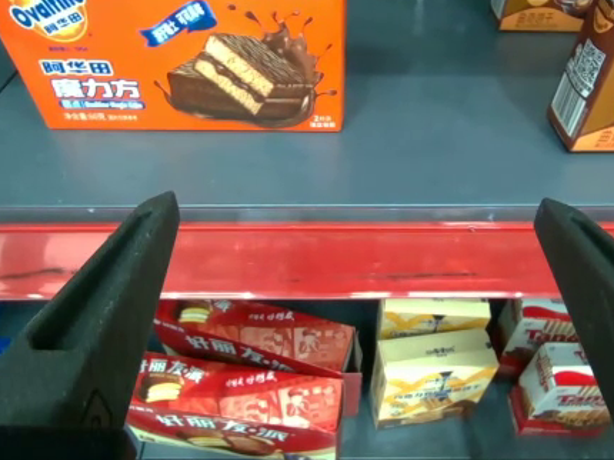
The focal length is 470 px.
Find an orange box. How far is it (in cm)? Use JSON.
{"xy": [153, 47], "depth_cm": 26.6}
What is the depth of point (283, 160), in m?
0.278
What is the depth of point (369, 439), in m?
0.573
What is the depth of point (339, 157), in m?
0.276
